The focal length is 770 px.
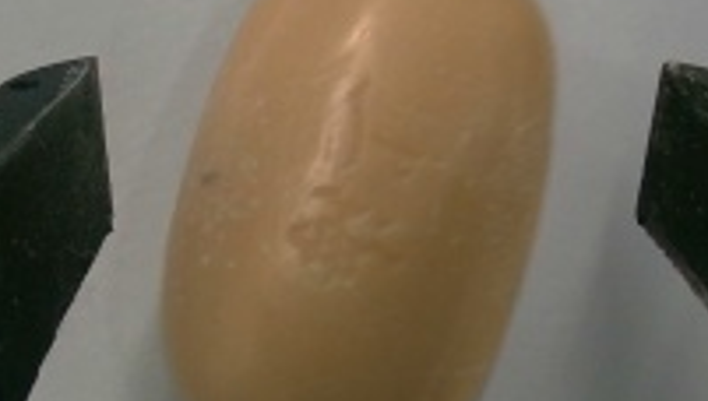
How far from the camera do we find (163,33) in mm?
146

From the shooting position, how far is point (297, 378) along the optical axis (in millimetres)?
120

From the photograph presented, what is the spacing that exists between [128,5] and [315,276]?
0.068 m

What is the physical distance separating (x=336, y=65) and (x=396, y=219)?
0.026 meters

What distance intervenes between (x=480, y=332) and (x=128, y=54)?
0.083 meters

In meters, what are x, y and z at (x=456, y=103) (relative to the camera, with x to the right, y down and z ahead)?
(0.016, -0.015, 0.118)

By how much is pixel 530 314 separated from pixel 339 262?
1.78 inches

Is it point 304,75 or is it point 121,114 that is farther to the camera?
point 121,114

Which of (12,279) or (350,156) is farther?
(350,156)

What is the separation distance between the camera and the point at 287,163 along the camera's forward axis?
0.118m

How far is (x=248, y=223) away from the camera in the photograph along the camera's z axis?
0.390ft

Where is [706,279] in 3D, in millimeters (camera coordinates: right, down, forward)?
(43, 10, 96)

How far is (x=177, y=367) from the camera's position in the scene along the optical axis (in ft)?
0.418

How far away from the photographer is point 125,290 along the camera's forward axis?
14.4 cm

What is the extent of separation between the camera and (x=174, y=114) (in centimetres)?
14.5

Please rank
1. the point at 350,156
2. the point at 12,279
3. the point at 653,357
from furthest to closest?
the point at 653,357
the point at 350,156
the point at 12,279

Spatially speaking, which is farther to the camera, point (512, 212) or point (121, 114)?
point (121, 114)

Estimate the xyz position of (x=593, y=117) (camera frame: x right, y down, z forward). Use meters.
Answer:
(0.045, -0.016, 0.146)

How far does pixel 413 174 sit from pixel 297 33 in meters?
0.029

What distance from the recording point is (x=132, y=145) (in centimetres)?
14.5

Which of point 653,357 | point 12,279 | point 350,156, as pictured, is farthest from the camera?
point 653,357

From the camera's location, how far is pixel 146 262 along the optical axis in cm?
14.4
